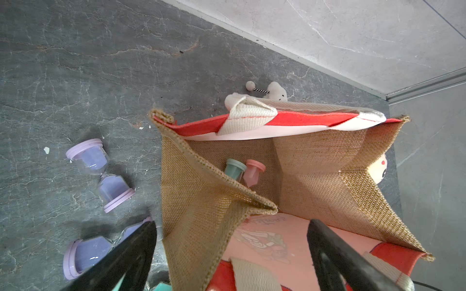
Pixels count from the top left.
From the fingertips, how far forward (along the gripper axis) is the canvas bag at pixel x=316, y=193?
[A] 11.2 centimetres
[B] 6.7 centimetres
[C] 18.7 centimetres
A
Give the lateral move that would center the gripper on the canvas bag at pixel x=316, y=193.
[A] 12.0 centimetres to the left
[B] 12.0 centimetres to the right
B
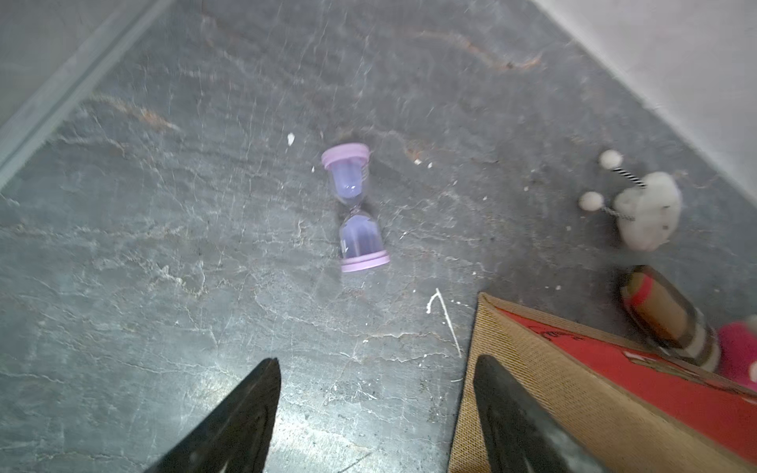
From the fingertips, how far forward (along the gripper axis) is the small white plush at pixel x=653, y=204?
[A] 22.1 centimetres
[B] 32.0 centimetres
A
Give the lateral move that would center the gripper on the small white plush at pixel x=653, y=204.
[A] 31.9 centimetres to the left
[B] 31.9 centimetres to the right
B
